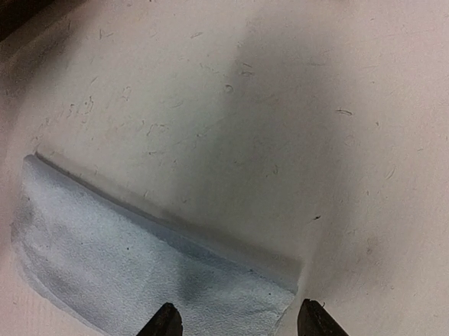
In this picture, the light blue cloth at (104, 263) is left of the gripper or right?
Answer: Left
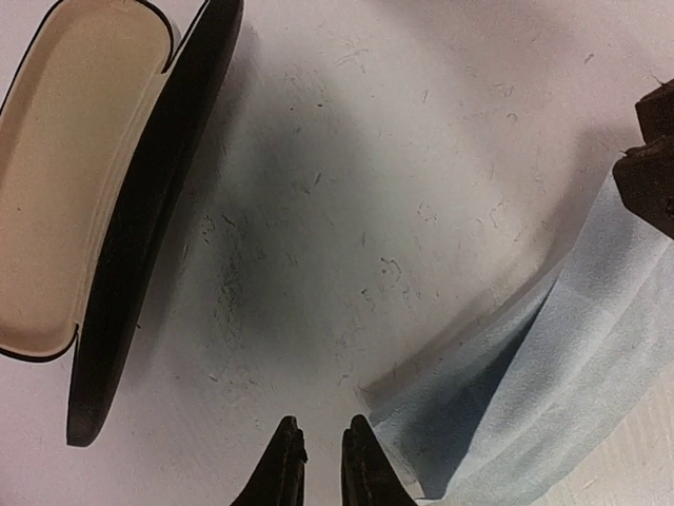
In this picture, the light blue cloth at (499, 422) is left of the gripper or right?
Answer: Right
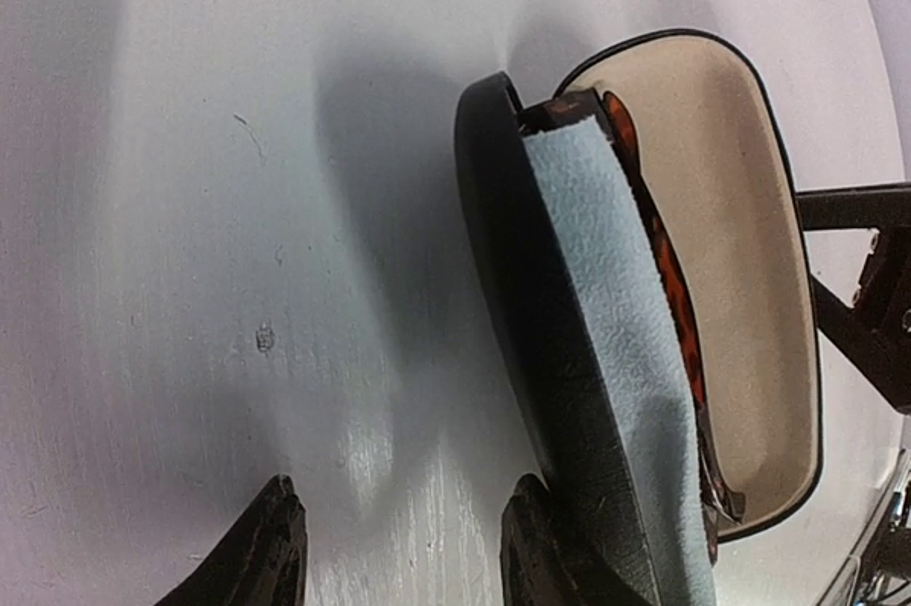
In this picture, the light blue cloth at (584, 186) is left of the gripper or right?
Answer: Right
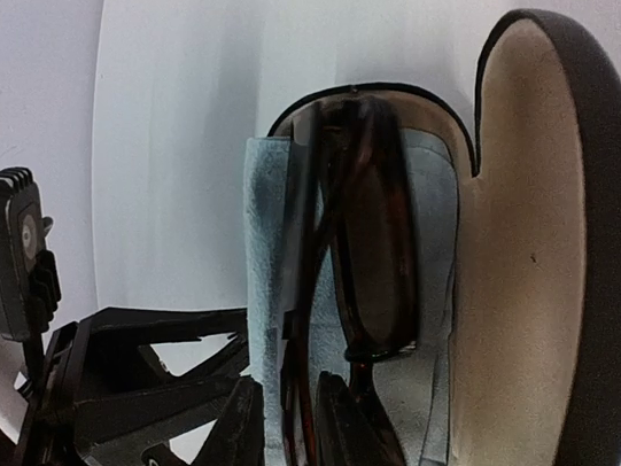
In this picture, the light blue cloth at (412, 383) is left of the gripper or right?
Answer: Right
